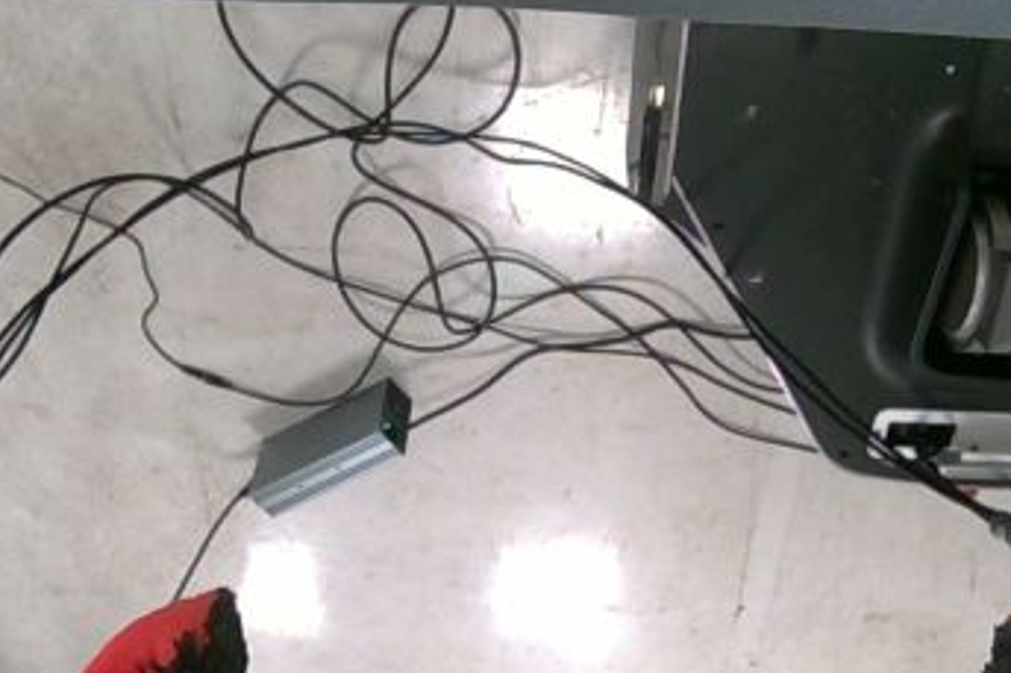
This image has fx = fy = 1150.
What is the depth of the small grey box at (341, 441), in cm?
138.6
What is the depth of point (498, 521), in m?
1.558
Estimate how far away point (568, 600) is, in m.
1.660
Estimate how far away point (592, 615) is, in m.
1.683
